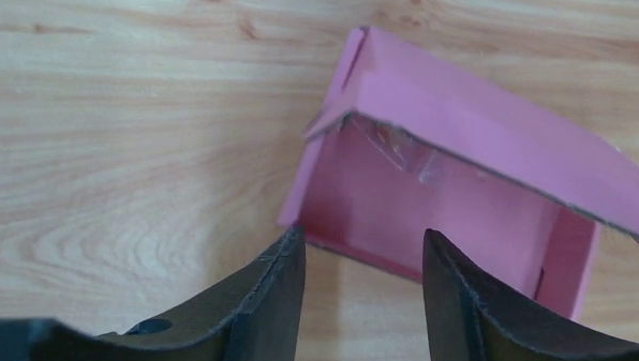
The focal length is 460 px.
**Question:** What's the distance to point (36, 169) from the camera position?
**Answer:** 7.0 inches

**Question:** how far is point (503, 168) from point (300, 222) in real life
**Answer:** 4.2 inches

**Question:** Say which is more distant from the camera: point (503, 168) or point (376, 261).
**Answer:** Point (376, 261)

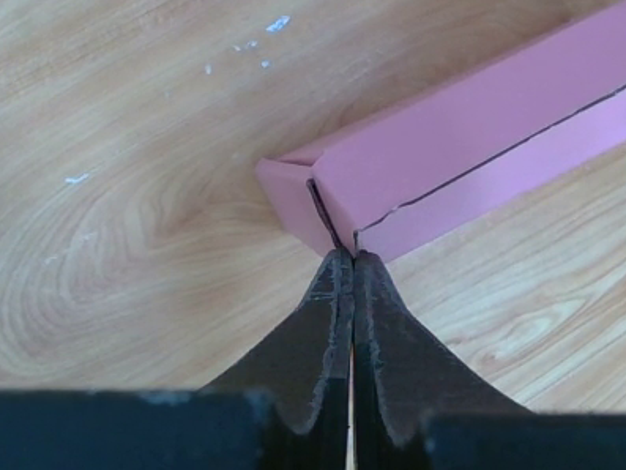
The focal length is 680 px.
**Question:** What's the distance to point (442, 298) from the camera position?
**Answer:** 9.4 inches

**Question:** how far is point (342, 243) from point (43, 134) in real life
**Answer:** 4.4 inches

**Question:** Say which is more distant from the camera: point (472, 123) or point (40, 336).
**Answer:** Point (40, 336)

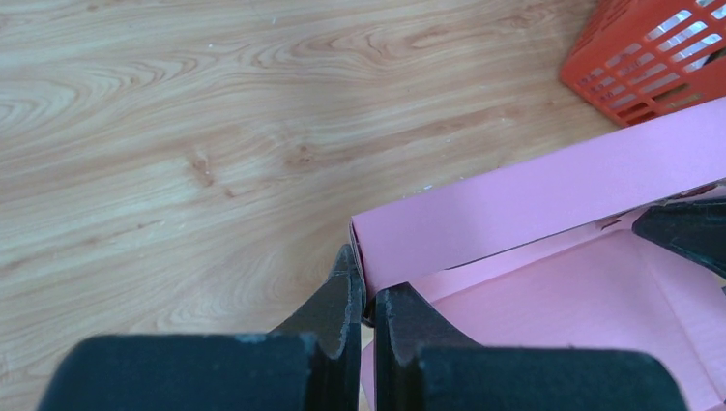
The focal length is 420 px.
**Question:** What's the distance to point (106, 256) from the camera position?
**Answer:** 13.6 inches

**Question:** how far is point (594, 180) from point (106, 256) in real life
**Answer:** 14.3 inches

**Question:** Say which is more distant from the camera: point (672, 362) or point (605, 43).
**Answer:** Point (605, 43)

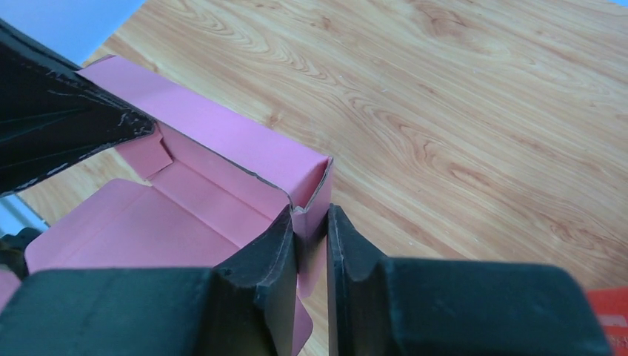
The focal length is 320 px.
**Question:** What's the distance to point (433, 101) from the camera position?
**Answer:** 16.7 inches

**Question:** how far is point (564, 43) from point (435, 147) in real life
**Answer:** 9.5 inches

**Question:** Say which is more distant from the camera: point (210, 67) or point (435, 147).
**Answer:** Point (210, 67)

